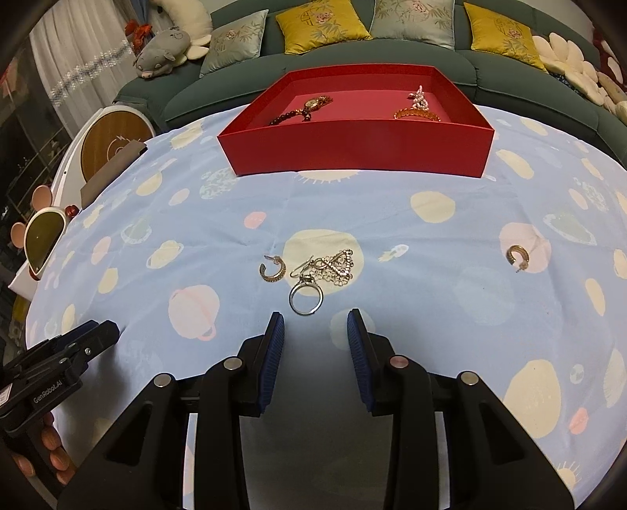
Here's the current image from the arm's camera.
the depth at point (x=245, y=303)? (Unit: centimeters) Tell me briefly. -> Looks like 14.5 centimeters.
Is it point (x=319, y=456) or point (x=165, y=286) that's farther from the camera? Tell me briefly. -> Looks like point (x=165, y=286).
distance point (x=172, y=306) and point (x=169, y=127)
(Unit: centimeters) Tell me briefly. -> 126.6 centimeters
